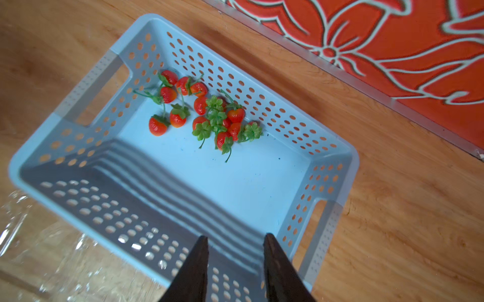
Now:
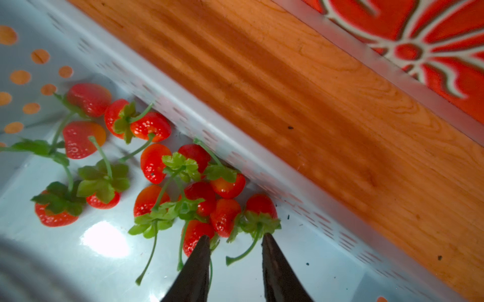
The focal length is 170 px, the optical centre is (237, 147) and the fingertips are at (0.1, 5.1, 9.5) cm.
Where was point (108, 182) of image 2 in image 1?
[182, 110]
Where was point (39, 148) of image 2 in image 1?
[151, 97]
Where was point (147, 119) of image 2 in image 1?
[197, 84]
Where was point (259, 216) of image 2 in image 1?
[251, 126]
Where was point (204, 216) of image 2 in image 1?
[225, 127]
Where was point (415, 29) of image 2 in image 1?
[328, 40]
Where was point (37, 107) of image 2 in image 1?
[149, 79]
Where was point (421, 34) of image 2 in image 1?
[331, 42]
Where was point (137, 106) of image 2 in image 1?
[191, 80]
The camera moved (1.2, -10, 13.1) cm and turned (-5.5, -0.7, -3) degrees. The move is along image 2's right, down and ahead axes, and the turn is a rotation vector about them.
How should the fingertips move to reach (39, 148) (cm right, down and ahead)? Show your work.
Match in image 1: (151, 97)
Lens distortion: small
With the camera's turn undone = (151, 97) rotated by (5.5, 0.7, 3) degrees = (154, 74)
Parallax in x = 154 - 39 = 115 px
Pixels from centre = 154 - 237 = -83 px
Depth = (focal length × move right - pixels from centre × move ahead) / parallax = (170 × 1.2 - (-83) × 13.1) / 115 = (204 - (-1087.3)) / 115 = 1291.3 / 115 = 11.2 cm
Right of the camera = (x - centre x) × depth / focal length = (39 - 237) × 11.2 / 170 = -13.0 cm
Down from the camera = (y - centre y) × depth / focal length = (148 - 147) × 11.2 / 170 = 0.1 cm
Offset = (right, down, depth) - fingertips = (-13.0, 0.1, 11.2) - (0.1, 5.1, 9.5) = (-13.1, -5.0, 1.7) cm
Between the fingers? no
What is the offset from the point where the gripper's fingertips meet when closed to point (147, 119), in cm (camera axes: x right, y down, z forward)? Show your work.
Match in image 1: (197, 84)
Lens distortion: small, but non-square pixels can throw off triangulation
Depth by eye ≈ 12.3 cm
Right of the camera = (x - centre x) × depth / focal length = (147 - 237) × 12.3 / 170 = -6.5 cm
Down from the camera = (y - centre y) × depth / focal length = (119 - 147) × 12.3 / 170 = -2.0 cm
Offset = (right, down, depth) - fingertips = (-6.5, -2.0, 12.3) - (0.1, 5.1, 9.5) = (-6.6, -7.1, 2.8) cm
Between the fingers? no
